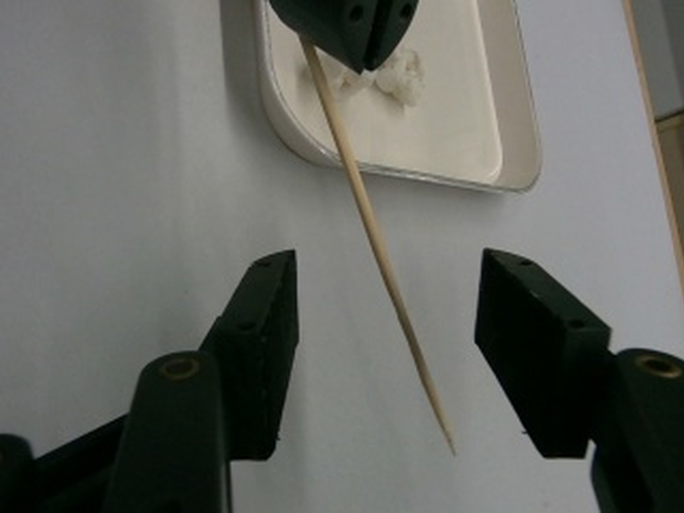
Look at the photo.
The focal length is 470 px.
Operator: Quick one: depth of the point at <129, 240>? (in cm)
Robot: 12.0 cm
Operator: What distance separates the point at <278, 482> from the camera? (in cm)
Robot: 13.2 cm
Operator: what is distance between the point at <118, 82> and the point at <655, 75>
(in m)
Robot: 1.443 m
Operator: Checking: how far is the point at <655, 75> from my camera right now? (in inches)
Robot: 46.8 in
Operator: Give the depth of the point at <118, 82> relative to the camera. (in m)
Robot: 0.126 m
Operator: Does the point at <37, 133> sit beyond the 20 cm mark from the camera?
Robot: no
